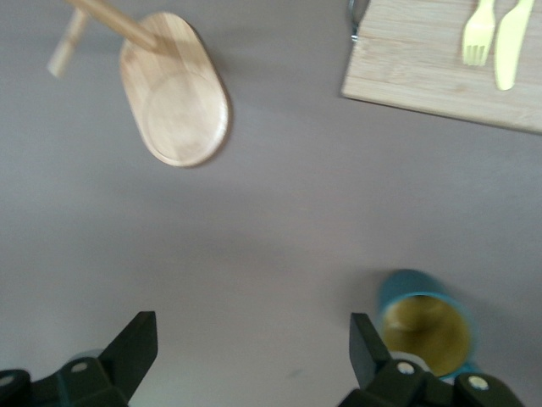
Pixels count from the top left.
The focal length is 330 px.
Q1. Tell me the sideways offset of the light bamboo cutting board at (407, 65) relative to the end effector.
1: right 15.6 cm
2: left 15.6 cm
A1. 1

Q2. how do i move the hand so it points straight at the handle at (132, 34), left/right and up/down
1: right 17.1 cm and up 26.1 cm
2: left 17.1 cm and down 26.1 cm
3: right 17.1 cm and down 26.1 cm
4: left 17.1 cm and up 26.1 cm
A2. 4

Q3. Would a 50 cm advance of the TCP along its approach vector fall short of the handle at (132, 34)?
1: No
2: Yes
A3. 1

Q4. Find the distance between the light bamboo cutting board at (407, 65) and the camera.
1: 35.5 cm
2: 75.8 cm
A4. 1

